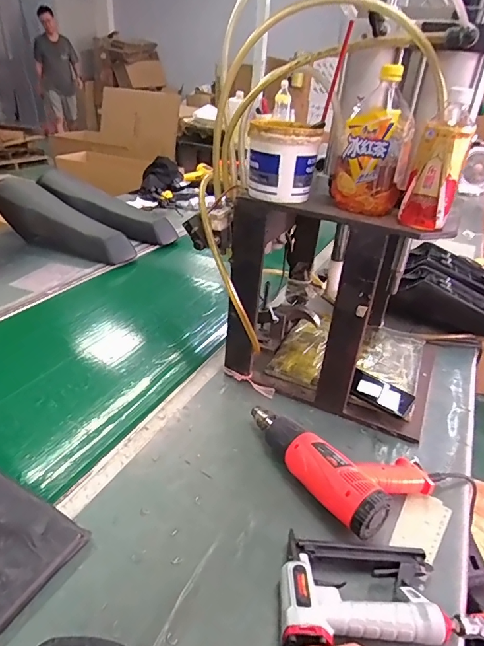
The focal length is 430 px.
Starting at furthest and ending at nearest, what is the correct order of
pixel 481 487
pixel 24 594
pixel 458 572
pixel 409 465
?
pixel 481 487
pixel 409 465
pixel 458 572
pixel 24 594

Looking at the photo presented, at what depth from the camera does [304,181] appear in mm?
710

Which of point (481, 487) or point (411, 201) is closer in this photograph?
point (411, 201)

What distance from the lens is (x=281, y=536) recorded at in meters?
0.603

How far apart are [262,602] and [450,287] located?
99.5cm

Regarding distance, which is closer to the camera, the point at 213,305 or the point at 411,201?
the point at 411,201

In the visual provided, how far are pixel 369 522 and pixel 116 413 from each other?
47.2 cm

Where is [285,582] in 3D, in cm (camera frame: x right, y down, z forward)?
(5.1, 30.7, 51.1)

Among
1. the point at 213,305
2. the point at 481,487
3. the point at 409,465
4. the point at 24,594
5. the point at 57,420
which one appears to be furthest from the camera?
the point at 481,487

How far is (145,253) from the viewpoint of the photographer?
4.993 ft

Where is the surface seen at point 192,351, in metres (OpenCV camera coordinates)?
(-0.117, 0.066, 1.014)

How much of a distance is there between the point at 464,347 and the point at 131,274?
110.0 cm

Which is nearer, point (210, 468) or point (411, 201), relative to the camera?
point (411, 201)

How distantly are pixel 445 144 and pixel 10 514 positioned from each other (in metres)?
0.753

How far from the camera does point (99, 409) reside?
817 millimetres

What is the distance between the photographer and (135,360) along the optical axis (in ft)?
3.158

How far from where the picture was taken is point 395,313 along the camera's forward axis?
1184 millimetres

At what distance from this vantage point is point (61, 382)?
85.8cm

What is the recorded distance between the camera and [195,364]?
984 mm

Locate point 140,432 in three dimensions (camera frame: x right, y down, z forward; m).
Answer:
(-0.178, 0.191, 0.753)

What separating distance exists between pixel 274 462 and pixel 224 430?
0.111 m

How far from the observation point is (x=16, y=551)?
0.536 m

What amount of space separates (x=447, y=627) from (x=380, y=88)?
710 mm
